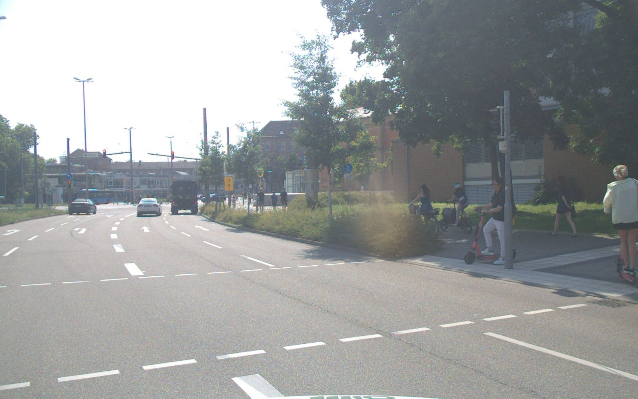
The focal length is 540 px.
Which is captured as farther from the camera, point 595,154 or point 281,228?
point 281,228

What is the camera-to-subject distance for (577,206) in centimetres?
1552

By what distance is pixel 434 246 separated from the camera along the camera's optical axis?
1439 centimetres

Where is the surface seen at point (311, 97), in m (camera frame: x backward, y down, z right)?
(-18.57, -3.27, -0.45)

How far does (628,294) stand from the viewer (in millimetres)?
8350

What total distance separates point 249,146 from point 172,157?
106 ft

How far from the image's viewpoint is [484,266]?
1146 centimetres

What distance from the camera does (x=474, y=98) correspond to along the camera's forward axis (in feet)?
63.3

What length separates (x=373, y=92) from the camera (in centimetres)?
2371

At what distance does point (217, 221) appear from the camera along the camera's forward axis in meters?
34.7

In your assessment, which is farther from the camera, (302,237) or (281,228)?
(281,228)

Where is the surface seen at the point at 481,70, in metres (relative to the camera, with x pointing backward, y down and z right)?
(-16.53, -3.68, 4.86)

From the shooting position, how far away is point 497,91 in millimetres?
19048

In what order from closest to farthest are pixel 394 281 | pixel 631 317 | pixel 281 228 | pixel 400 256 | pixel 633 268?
pixel 631 317, pixel 633 268, pixel 394 281, pixel 400 256, pixel 281 228

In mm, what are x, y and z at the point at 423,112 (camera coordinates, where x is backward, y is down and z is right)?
(-21644, -3219, 3988)

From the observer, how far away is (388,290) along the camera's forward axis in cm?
907

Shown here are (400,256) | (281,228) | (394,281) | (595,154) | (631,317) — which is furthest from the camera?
(281,228)

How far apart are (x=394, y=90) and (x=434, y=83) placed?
7386 millimetres

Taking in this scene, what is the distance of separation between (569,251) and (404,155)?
2848 cm

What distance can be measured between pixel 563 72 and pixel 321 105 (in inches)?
303

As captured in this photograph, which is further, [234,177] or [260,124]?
[234,177]

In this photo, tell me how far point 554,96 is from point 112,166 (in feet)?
161

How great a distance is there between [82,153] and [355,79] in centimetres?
3936
